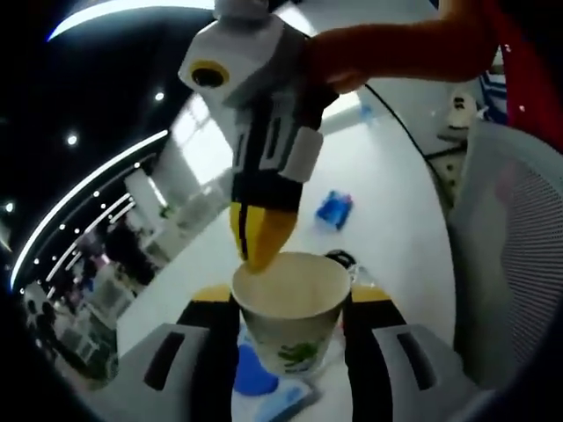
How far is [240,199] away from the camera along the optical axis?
5.23 inches

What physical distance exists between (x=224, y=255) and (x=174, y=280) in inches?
11.44

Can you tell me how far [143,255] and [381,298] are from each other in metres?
2.940

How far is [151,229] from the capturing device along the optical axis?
4686mm

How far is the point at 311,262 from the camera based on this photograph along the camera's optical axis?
122 millimetres

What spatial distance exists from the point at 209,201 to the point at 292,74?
2.688 meters

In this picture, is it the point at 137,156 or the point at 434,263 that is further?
the point at 137,156

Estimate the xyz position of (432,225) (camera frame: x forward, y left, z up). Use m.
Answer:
(0.276, -0.271, -0.036)

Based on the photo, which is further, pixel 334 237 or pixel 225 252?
pixel 225 252

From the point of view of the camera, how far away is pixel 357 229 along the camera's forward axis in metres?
0.395

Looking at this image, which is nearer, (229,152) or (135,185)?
(229,152)

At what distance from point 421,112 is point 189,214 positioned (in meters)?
3.199

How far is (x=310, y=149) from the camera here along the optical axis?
0.340 ft

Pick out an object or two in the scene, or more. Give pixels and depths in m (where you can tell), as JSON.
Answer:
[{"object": "paper cup", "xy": [290, 309]}, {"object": "white counter", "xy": [387, 202], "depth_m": 0.418}]

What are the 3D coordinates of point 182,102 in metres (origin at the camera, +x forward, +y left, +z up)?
(3.159, 2.346, 2.291)

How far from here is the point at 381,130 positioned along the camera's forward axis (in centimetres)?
105.3

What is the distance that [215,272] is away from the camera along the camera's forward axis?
1.803ft

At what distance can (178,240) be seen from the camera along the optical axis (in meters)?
2.668
